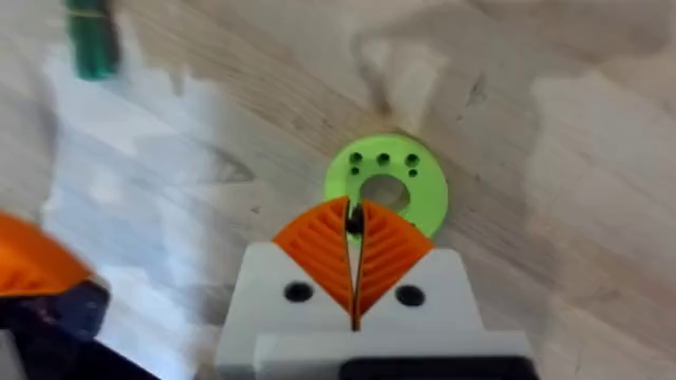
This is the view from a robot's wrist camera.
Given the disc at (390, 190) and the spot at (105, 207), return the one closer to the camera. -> the disc at (390, 190)
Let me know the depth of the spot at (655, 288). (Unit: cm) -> around 28.0cm
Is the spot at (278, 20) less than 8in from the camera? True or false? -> false
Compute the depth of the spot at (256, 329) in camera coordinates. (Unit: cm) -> around 10.2cm
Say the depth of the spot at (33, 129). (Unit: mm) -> around 340mm
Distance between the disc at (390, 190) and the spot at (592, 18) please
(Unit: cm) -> around 16.5cm
